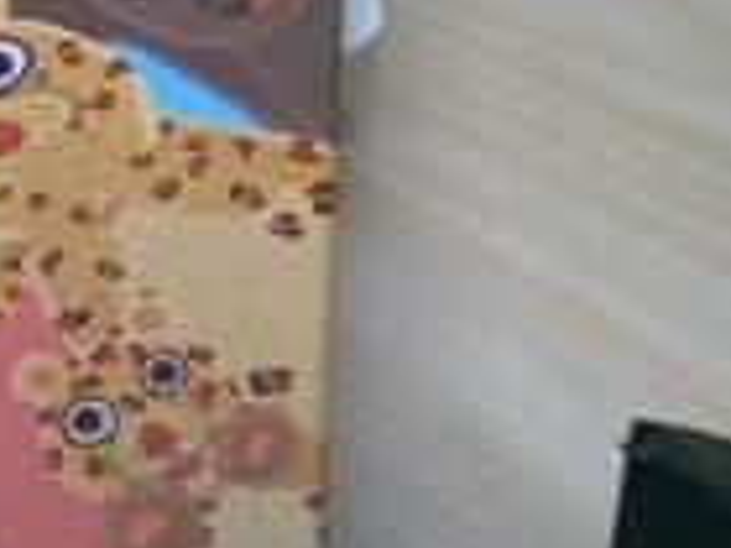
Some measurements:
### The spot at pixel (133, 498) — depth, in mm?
96 mm, roughly.

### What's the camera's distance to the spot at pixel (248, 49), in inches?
Depth: 5.5 in.

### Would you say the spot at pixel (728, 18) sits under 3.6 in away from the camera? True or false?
false

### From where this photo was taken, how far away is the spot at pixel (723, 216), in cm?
That's 17.2 cm.

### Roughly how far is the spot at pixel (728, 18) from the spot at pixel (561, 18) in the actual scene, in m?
Best guess: 0.025 m.

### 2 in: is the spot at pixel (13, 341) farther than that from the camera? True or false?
true

